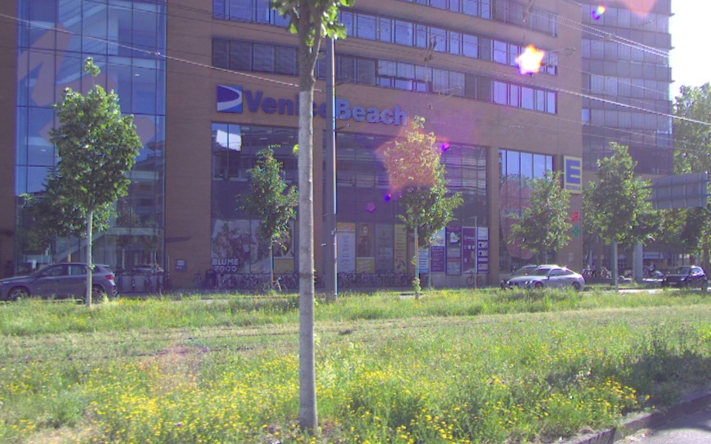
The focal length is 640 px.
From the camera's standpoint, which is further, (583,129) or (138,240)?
(583,129)

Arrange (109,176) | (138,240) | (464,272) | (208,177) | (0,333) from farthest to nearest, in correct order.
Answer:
(464,272), (208,177), (138,240), (109,176), (0,333)

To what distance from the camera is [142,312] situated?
15.7 m

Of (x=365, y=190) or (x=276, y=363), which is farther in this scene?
(x=365, y=190)

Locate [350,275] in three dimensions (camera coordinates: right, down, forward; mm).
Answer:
(-386, 3561, 43573)

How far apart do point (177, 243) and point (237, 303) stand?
931 inches

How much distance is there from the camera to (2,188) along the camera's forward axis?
37.0 m

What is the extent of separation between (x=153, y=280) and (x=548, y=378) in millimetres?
32002

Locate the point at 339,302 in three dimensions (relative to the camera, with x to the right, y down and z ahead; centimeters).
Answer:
(-47, 229, 1873)

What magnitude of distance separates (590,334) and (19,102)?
33.3m

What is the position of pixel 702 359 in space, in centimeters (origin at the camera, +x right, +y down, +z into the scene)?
(416, 160, 787)

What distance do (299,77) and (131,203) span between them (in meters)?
37.0

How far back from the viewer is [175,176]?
133 feet

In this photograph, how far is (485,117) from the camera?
5095 centimetres

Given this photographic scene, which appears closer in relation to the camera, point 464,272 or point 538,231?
point 538,231

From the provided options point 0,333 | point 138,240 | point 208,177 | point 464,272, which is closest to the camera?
point 0,333

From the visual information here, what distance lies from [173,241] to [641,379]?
3653 centimetres

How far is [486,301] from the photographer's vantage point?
2071 centimetres

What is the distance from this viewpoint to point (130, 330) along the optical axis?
43.6 feet

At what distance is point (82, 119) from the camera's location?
16907mm

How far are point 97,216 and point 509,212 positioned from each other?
33792 mm

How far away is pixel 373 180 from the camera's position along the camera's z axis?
152ft

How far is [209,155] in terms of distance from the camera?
41.3m
